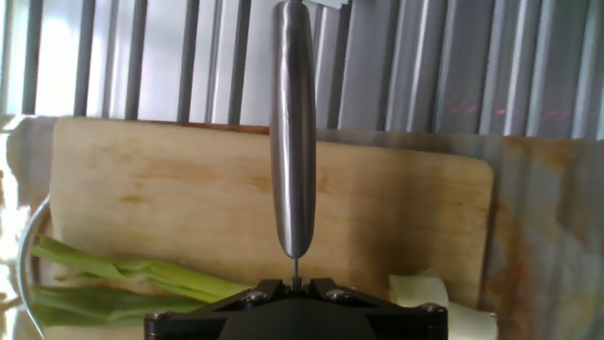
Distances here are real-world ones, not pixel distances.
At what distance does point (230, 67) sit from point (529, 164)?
0.846ft

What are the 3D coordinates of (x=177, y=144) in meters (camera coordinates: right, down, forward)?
(-0.096, -0.016, 0.322)

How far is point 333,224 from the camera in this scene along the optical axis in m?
0.33

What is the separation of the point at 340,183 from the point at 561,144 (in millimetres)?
189

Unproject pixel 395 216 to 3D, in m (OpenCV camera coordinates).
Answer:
(0.071, 0.040, 0.334)

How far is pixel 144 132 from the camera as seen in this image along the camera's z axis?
32.1 cm

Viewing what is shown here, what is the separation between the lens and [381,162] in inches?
13.03

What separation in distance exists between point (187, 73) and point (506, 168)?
27.1 cm

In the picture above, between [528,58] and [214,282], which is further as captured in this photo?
[528,58]

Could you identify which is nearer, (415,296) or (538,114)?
(415,296)

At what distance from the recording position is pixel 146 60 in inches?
13.29

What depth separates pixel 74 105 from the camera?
1.105 ft

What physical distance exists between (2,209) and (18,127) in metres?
0.07

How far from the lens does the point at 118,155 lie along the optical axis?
1.053ft

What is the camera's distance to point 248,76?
1.121ft

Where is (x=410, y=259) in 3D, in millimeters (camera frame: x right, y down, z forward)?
(83, 74, 338)

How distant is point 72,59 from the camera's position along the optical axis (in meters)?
0.34

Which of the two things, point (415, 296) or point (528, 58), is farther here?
point (528, 58)

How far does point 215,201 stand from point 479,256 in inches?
8.36

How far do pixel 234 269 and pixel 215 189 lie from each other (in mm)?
64

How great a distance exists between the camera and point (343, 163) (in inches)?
12.97
